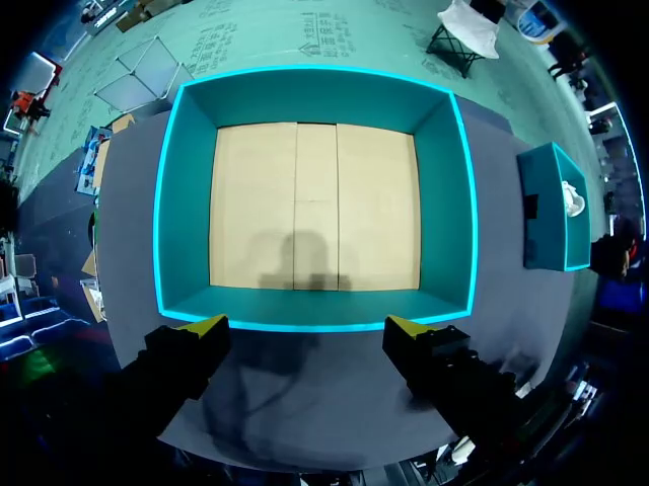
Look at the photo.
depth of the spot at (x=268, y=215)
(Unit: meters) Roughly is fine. Maybe 0.33 m.
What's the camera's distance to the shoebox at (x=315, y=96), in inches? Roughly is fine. It's 10 in away.
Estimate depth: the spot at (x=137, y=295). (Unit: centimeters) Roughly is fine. About 32 cm.
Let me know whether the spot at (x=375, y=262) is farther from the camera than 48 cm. no
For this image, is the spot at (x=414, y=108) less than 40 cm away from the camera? yes
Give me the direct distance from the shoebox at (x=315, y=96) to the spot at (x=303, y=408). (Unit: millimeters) roughly 554 mm
